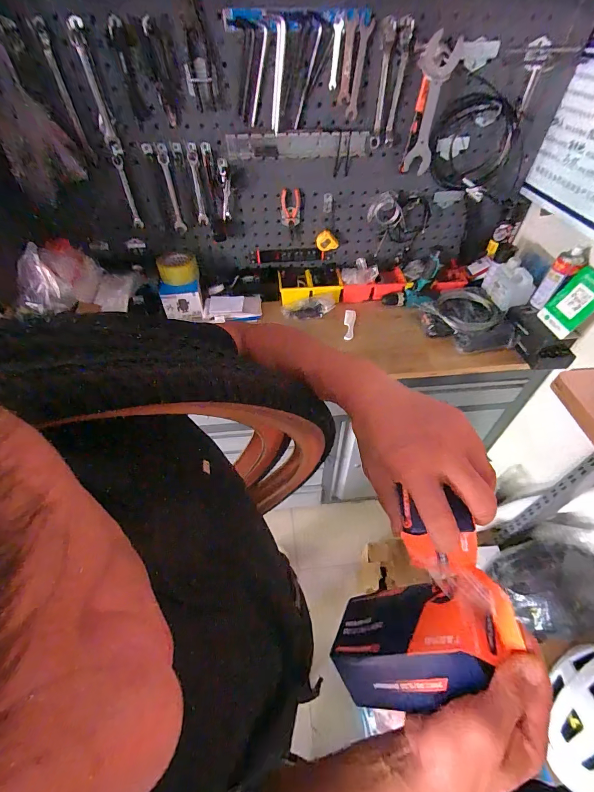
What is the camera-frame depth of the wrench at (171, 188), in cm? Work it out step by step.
Edges: (159, 143), (182, 233)
True size parallel to the image plane ≈ 26.6 cm
Size in pixels = sqrt((182 - 159)^2 + (233 - 143)^2) = 93 px
Focal length ≈ 350 px
Depth = focal length * true size / size in pixels = 350 * 26.6 / 93 = 100.1 cm
